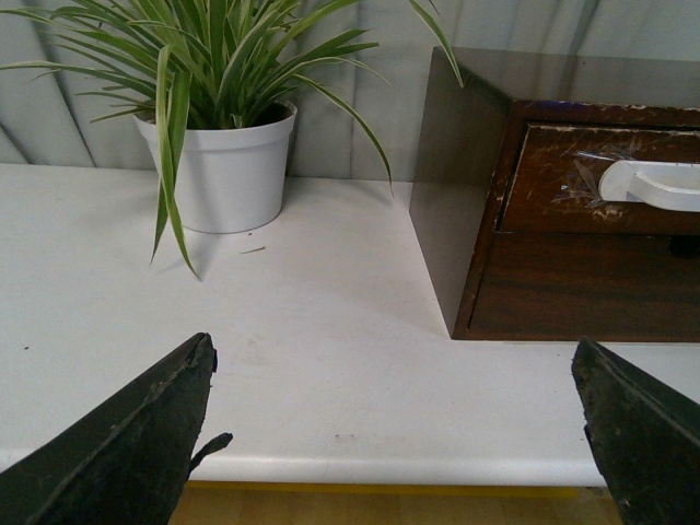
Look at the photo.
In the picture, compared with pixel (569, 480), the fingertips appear higher.
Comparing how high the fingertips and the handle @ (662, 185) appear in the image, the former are lower.
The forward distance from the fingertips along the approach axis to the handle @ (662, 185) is 7.3 inches.
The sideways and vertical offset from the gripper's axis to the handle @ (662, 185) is 7.5 inches right and 0.9 inches down.
